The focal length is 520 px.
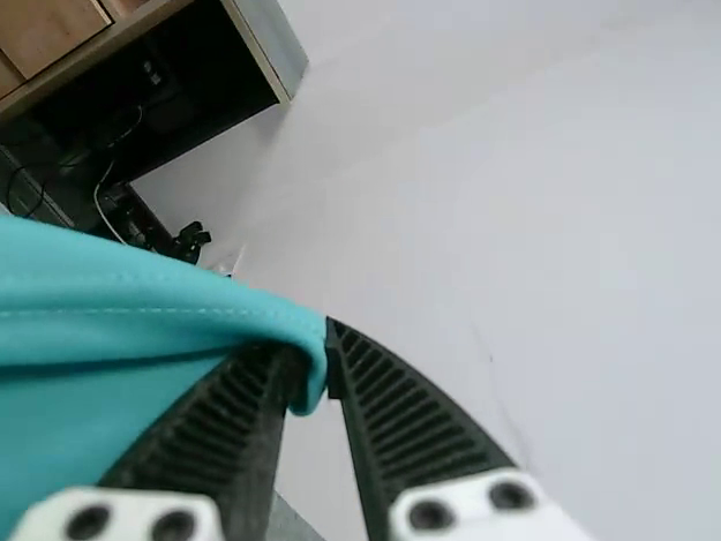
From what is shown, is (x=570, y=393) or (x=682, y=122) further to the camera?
(x=682, y=122)

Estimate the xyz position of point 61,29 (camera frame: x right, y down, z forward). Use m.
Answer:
(-0.497, -0.401, 0.861)

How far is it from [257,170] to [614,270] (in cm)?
86.5

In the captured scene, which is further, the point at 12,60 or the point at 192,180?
the point at 192,180

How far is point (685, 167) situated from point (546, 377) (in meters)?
0.37

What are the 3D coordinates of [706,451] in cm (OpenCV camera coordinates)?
(35.2, 18.4, 53.9)

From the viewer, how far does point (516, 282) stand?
30.69 inches

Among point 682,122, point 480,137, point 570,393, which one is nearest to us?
point 570,393

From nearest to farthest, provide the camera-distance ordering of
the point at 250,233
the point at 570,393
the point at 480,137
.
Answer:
the point at 570,393, the point at 480,137, the point at 250,233

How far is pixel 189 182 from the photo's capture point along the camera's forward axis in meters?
1.37

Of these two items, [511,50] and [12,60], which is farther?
[511,50]

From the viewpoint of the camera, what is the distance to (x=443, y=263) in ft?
2.89

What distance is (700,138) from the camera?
762mm

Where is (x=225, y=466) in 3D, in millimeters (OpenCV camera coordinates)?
(-22, 32, 87)

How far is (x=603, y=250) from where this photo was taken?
73.1 centimetres

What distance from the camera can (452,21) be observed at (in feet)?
3.89

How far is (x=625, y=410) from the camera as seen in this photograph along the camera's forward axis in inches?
23.53

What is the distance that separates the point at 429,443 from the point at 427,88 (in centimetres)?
113.4

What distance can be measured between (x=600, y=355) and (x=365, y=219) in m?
0.53

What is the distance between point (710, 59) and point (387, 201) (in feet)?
1.91

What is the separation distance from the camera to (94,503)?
7.5 centimetres

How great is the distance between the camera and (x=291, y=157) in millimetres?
1253

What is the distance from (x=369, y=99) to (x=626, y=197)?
643 mm
